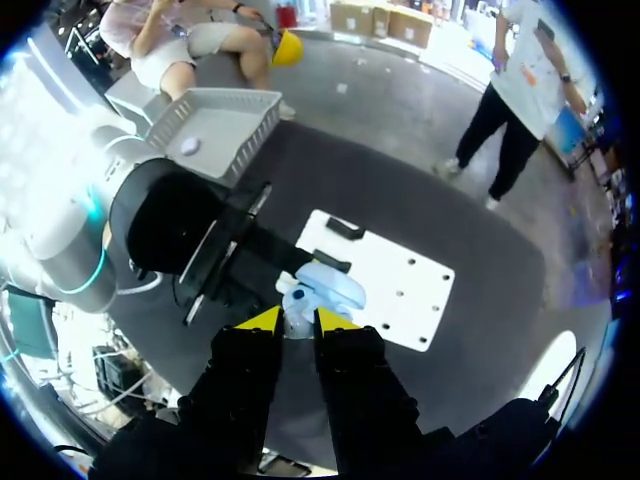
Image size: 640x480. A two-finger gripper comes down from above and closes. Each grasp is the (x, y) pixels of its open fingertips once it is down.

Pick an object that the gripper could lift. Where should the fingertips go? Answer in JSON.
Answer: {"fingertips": [[339, 242], [348, 222]]}

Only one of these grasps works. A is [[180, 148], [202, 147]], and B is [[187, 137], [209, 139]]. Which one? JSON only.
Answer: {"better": "A", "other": "slips"}

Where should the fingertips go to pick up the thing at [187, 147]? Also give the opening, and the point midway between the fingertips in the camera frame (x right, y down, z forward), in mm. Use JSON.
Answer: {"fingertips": [[180, 158], [202, 138]], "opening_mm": 76, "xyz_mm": [-296, -218, 454]}

